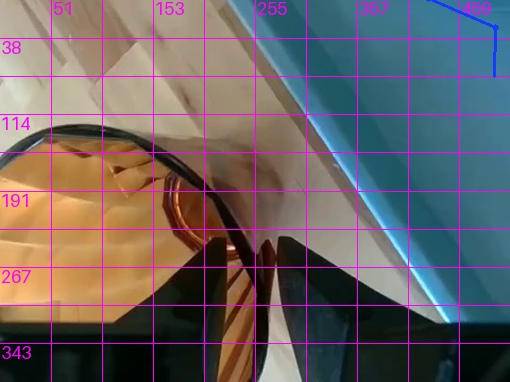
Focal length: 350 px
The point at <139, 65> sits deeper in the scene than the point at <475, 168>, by 1.0 inches.
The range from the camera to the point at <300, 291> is 3.2 inches.
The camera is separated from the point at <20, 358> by 1.3 inches.
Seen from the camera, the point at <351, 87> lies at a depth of 6.6 inches.
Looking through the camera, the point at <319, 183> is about 7.2 inches away.
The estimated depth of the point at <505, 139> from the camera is 6.3 inches.
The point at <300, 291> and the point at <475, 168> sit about 5.0 inches from each other.
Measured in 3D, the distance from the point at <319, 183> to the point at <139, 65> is 4.7 inches.
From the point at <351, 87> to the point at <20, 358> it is 6.5 inches.
